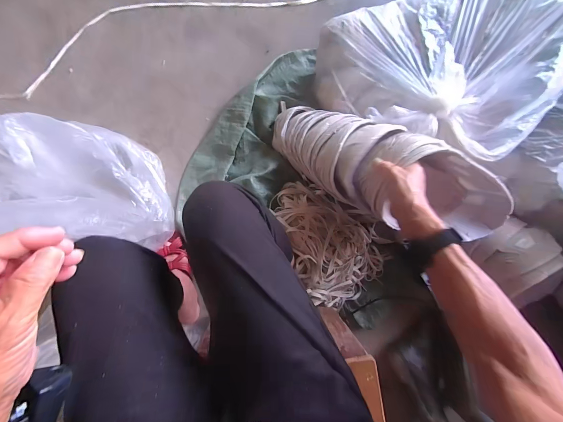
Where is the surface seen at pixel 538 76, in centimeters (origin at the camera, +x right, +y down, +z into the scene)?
(41.9, -21.9, 42.8)

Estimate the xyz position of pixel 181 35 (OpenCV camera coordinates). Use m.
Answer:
(-0.266, -0.465, 0.696)

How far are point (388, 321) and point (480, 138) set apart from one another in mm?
470

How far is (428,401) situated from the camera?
616 millimetres

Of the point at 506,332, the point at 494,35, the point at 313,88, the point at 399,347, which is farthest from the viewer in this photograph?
the point at 313,88

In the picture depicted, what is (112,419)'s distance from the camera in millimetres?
254

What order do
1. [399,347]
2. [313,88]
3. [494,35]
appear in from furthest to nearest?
[313,88] → [399,347] → [494,35]

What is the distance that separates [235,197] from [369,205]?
0.26m

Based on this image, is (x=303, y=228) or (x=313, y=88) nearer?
(x=303, y=228)

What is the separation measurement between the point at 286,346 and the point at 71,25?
3.202 feet

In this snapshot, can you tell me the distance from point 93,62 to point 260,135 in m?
0.48

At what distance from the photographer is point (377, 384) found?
1.330ft

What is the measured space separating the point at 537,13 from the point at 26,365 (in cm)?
79.8

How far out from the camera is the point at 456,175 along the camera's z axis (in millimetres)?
443

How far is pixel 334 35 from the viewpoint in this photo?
57.7 cm

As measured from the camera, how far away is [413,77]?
0.50 m

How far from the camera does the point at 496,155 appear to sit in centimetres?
47.9

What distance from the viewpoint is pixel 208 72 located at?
2.344 ft

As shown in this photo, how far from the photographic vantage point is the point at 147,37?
27.31 inches

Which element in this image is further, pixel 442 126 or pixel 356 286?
pixel 356 286

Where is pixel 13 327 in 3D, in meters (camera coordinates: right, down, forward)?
(-0.175, 0.076, 0.171)

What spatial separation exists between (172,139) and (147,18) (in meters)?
0.32

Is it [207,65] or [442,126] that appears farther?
[207,65]
